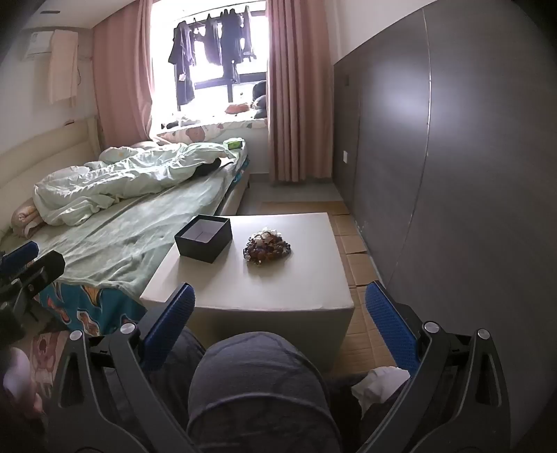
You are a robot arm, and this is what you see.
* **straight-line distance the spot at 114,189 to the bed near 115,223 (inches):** 13.2
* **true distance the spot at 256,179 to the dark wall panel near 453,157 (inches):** 73.7
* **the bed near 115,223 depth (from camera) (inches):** 26.3
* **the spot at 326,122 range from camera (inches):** 69.1
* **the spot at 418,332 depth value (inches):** 2.4
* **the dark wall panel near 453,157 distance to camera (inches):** 17.0
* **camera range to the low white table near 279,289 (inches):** 16.0
